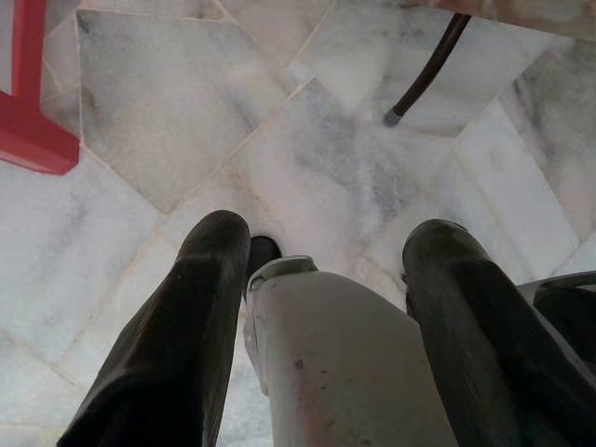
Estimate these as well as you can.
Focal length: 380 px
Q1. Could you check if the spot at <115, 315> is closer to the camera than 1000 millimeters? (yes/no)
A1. yes

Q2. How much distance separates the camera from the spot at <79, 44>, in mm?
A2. 580 millimeters

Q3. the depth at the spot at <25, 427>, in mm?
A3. 582 millimeters

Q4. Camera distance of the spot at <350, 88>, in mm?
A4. 636 millimeters

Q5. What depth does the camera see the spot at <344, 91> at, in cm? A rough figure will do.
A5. 63 centimeters

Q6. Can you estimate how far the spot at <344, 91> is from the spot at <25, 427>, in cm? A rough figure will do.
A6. 73 centimeters

